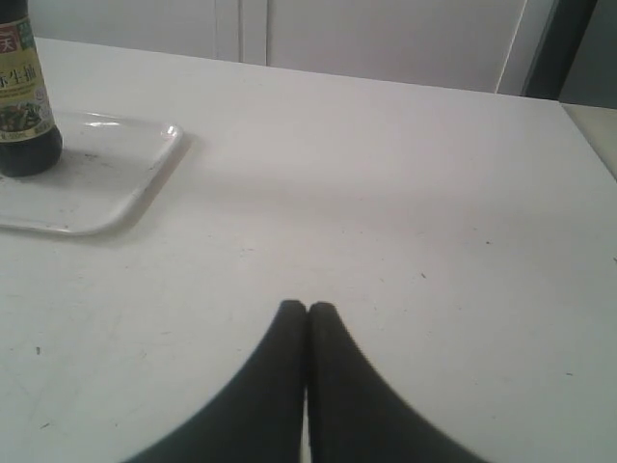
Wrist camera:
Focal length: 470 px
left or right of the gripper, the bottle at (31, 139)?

left

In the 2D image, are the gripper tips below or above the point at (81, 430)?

above

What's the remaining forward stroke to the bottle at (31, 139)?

approx. 12.1 in

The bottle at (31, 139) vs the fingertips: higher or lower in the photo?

higher

